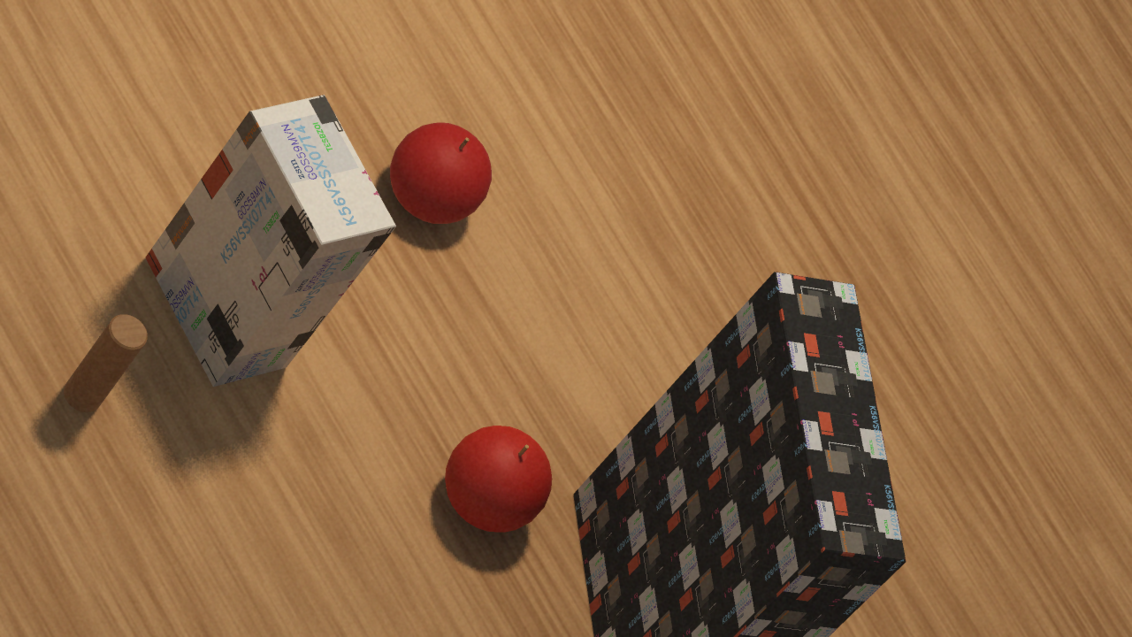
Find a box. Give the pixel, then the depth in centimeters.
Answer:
(270, 240), 282.3 centimeters

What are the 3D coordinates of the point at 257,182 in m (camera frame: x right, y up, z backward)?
(-0.185, 0.081, -2.820)

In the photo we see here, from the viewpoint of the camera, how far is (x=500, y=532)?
292.5cm

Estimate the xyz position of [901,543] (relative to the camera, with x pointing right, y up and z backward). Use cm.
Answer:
(19.4, -13.0, -272.0)

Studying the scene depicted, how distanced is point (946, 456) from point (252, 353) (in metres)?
0.526

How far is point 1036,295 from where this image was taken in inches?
128.81

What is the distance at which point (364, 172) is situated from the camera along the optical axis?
282.6 cm

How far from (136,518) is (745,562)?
0.369 metres

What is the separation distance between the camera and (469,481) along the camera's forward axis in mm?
2901

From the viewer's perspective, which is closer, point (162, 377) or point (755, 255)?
point (162, 377)

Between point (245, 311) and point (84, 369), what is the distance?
106 mm

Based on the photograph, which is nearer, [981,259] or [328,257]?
[328,257]

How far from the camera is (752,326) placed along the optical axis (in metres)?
2.805

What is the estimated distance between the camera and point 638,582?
113.88 inches

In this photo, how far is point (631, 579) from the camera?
2902mm

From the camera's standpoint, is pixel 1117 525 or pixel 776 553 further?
pixel 1117 525

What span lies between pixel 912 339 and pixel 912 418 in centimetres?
6.5

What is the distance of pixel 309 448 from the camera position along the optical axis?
2914mm
